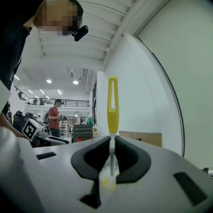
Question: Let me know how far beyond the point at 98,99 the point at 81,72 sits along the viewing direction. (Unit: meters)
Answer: 1.75 metres.

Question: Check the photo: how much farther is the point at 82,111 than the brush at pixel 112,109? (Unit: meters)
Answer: 5.29 metres.

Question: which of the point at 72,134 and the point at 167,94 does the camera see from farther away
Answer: The point at 72,134.

